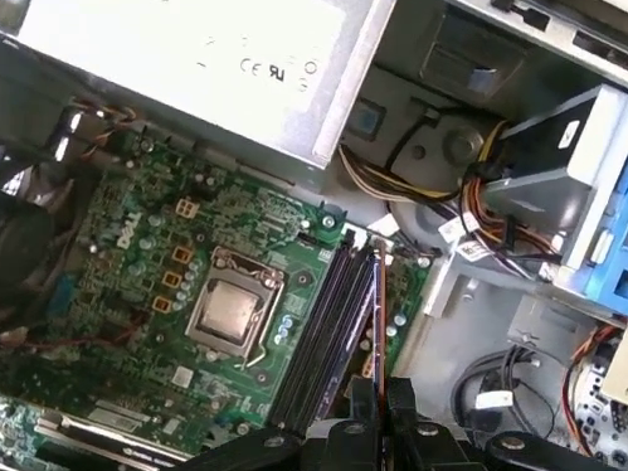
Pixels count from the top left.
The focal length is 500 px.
Input: With the gripper at the image centre, which of its sides is less likely to bump the green motherboard @ [188, 287], left or right?
a. right
b. left
Output: a. right
Input: Is the strip of image to the left of the green motherboard @ [188, 287] narrower than the strip to its right?
a. no
b. yes
Output: b. yes
